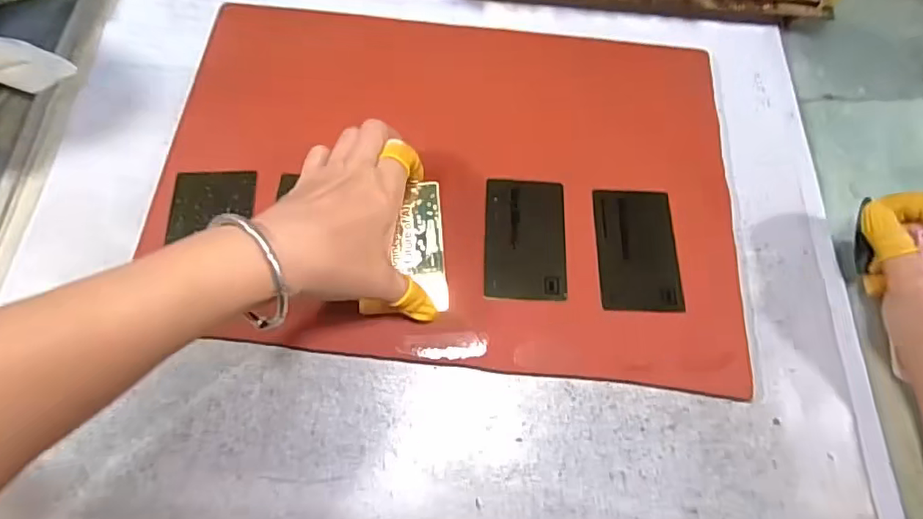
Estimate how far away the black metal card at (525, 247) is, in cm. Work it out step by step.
Edge pixels: (525, 181), (525, 300)
Real span ≈ 7.8 cm
Span in pixels = 300 - 181 = 119 px
Focal length ≈ 570 px
Depth = focal length · real span / span in pixels = 570 · 7.8 / 119 = 37.4 cm
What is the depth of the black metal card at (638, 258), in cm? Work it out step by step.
Edge pixels: (633, 191), (644, 312)
Real span ≈ 8.0 cm
Span in pixels = √((644 - 633)² + (312 - 191)²) = 121 px
Depth = focal length · real span / span in pixels = 570 · 8.0 / 121 = 37.7 cm
